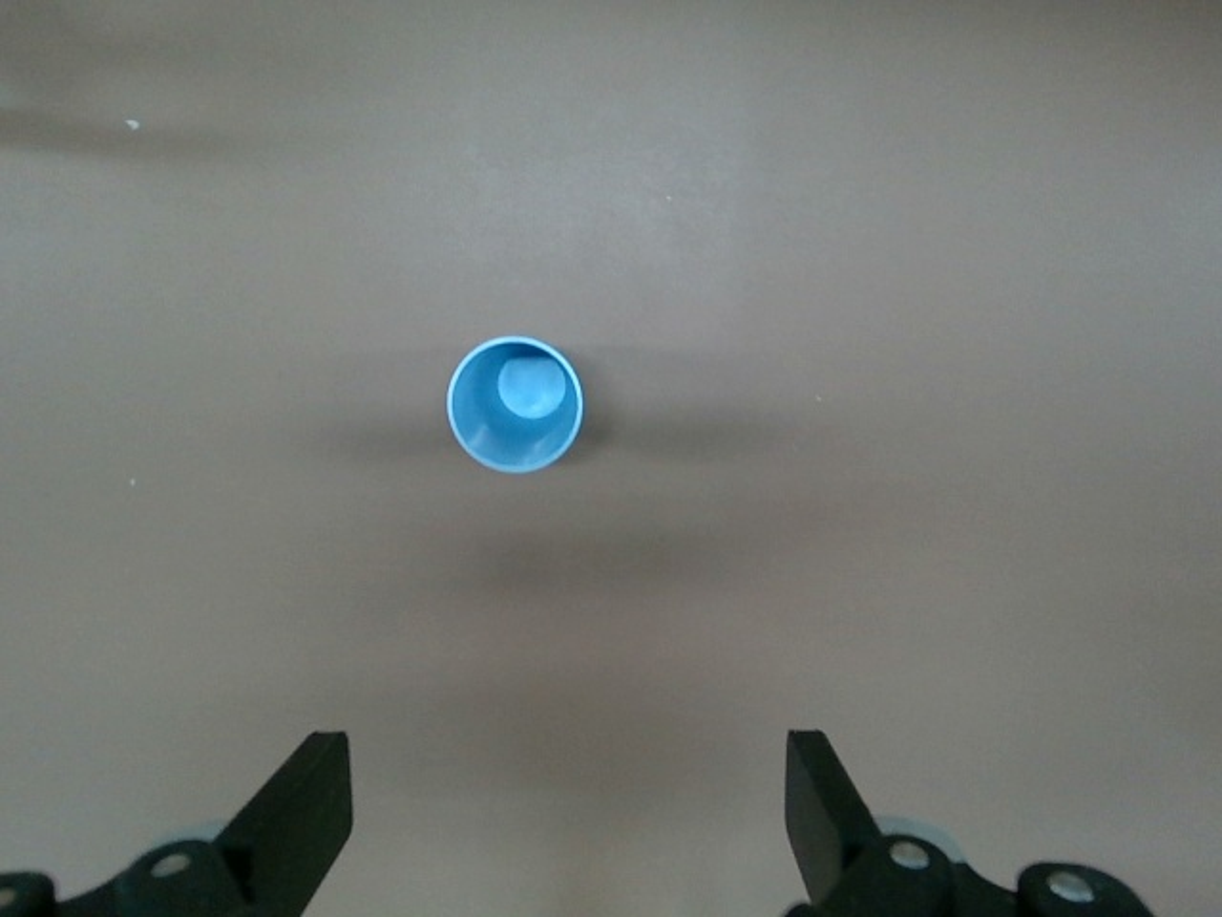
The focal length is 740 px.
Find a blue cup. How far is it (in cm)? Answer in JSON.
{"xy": [516, 402], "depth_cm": 52.4}
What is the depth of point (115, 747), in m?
0.59
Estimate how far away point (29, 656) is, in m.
0.57
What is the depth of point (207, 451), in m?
0.53
